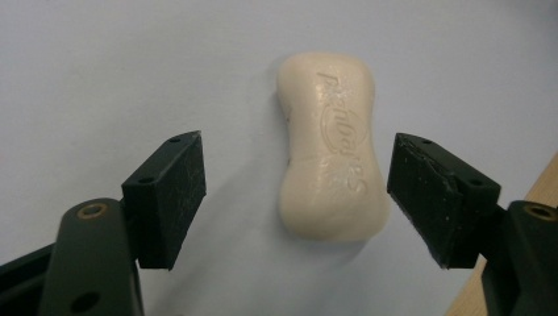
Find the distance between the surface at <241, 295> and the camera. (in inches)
Roughly 5.0 in
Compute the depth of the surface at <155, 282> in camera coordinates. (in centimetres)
Roughly 12.3 cm
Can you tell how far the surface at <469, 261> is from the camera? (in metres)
Roughly 0.076 m
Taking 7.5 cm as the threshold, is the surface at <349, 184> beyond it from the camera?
Yes
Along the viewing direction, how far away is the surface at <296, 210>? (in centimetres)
Roughly 11.8 cm
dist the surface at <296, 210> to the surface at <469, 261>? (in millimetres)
Roughly 61 mm
